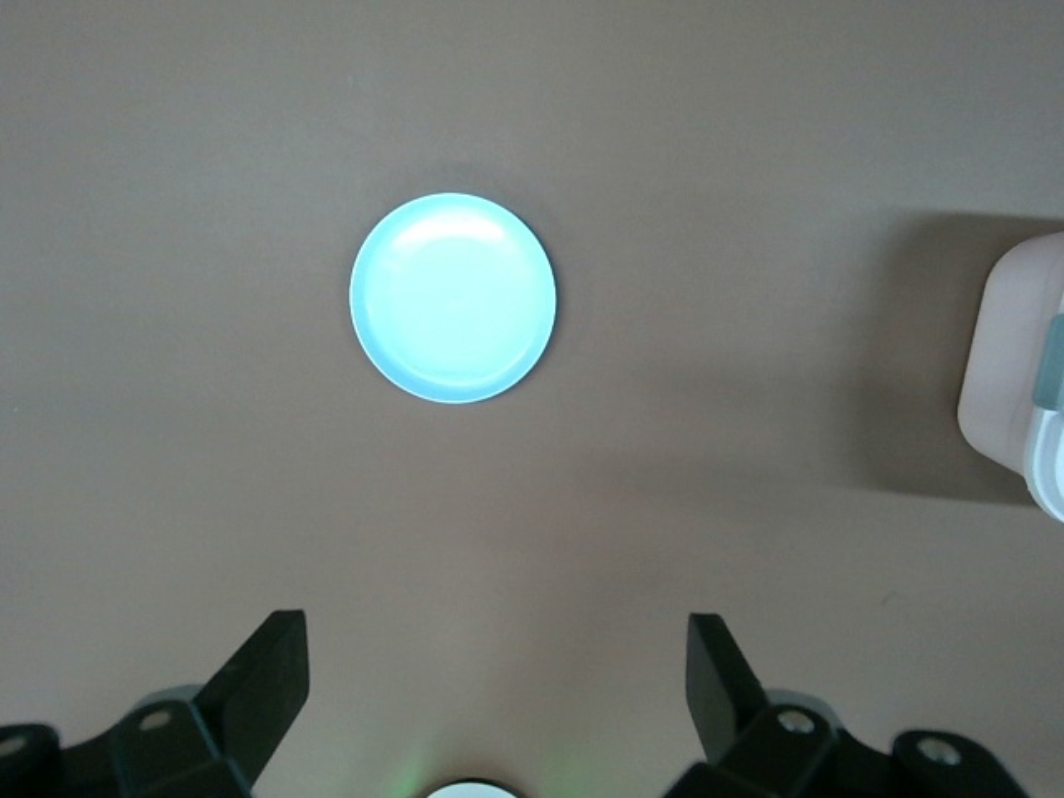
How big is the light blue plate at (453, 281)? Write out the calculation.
Physical size ≈ 18.3 cm
Edges: (379, 224), (525, 371)
Apparent size = √((525 − 379)² + (371 − 224)²) = 207 px
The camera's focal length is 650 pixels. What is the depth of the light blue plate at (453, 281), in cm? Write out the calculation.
Depth = focal length × physical size / apparent size = 650 × 18.3 / 207 = 57.5 cm
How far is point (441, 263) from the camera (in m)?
0.579
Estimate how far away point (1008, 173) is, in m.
0.546
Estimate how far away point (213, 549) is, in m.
0.653
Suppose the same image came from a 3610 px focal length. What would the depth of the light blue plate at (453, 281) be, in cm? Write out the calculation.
Depth = focal length × physical size / apparent size = 3610 × 18.3 / 207 = 319.1 cm
